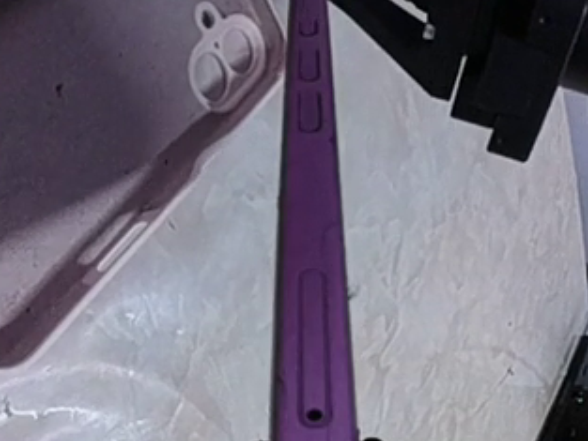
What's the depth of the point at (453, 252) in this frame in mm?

362

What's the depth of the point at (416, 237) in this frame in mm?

323

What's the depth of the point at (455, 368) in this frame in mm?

364

